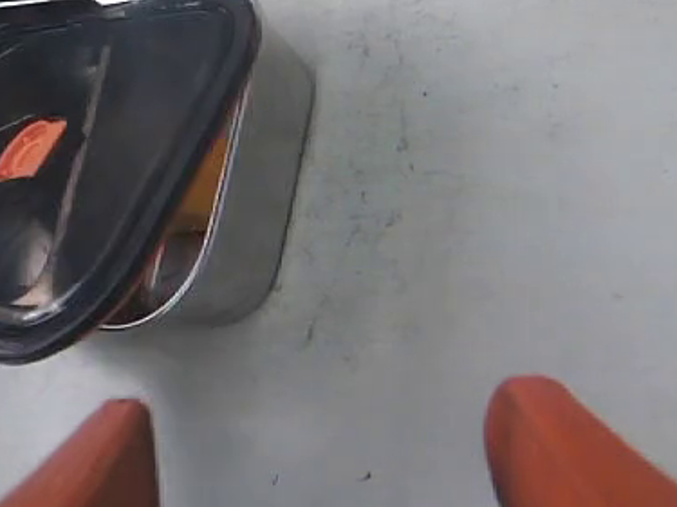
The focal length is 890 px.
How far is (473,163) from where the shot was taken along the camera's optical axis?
1.086ft

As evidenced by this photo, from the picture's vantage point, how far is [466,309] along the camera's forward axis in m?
0.319

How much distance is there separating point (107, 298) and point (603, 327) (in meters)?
0.166

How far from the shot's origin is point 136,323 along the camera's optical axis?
1.014 feet

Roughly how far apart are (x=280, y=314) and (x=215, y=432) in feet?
0.176

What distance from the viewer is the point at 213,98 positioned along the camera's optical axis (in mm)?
308

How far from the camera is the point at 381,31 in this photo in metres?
0.366

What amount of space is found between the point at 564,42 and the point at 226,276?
15.1 centimetres

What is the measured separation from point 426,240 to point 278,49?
3.73 inches

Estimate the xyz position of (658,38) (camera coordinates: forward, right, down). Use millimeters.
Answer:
(309, 111, -75)

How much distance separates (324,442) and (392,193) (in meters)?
0.098

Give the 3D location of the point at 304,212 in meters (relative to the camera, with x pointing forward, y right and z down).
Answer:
(0.363, -0.014, -0.017)

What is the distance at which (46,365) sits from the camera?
1.353 feet

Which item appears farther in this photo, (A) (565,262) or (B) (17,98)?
(B) (17,98)

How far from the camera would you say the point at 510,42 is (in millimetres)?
337

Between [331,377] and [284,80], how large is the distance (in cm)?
11.7

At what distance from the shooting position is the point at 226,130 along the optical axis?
0.320 metres

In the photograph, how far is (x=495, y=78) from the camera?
33.5 centimetres

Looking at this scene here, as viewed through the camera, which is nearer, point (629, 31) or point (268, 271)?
point (629, 31)

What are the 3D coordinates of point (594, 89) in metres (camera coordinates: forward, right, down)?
(0.316, 0.091, -0.058)

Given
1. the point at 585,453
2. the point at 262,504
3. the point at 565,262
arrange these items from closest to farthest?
the point at 585,453 < the point at 565,262 < the point at 262,504

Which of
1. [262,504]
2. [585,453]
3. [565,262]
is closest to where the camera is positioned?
[585,453]

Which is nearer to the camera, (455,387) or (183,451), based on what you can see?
(455,387)
